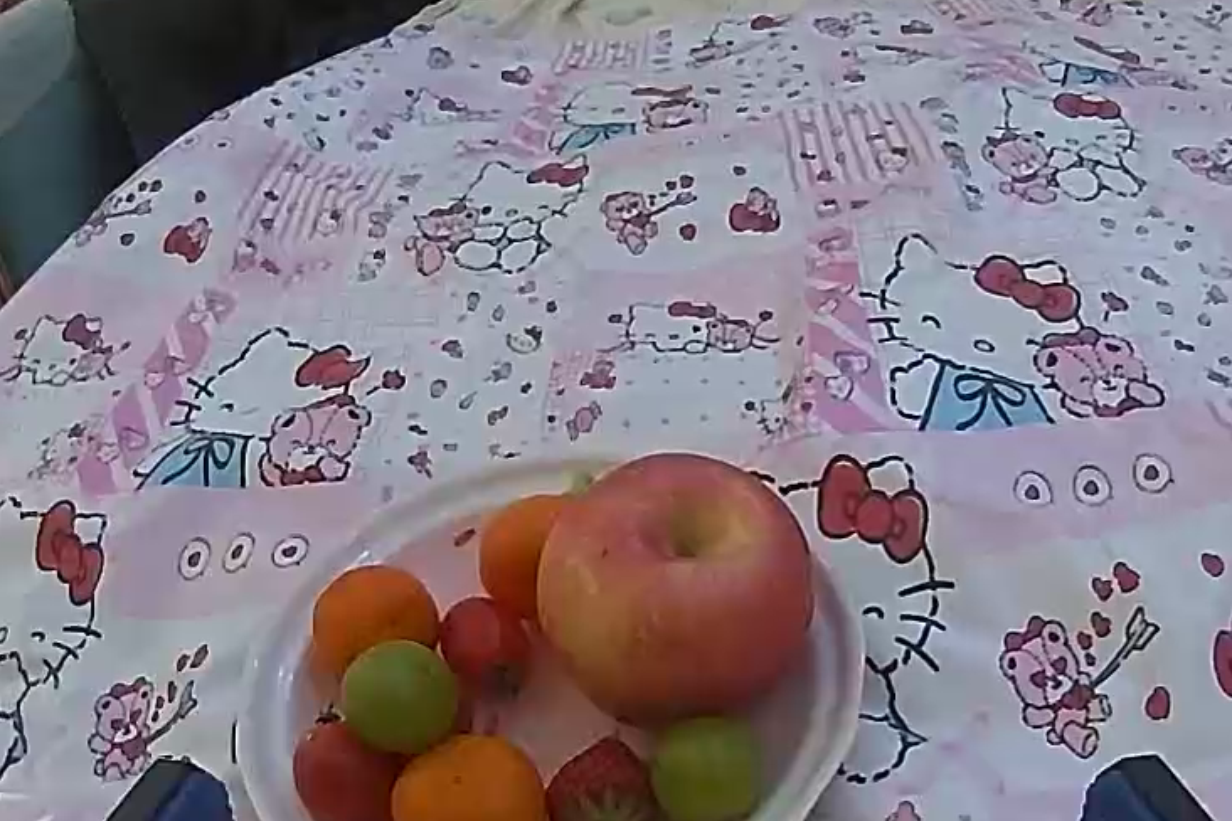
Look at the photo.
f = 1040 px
To describe the red apple compared to the green fruit at (403, 693) in real life, which word is inaccurate, smaller or bigger?
=> Smaller
To remove the green fruit at (403, 693) from the shot by discarding one half, left or right, which half goes?
=> Left
From one position equally far from both, which of the red apple or the green fruit at (403, 693) would still fit entirely in the frame at a tighter zoom?
=> The green fruit
If a vertical crop line were drawn between the red apple and the green fruit at (403, 693), which side, left or right, should you keep to retain the red apple?
=> Right
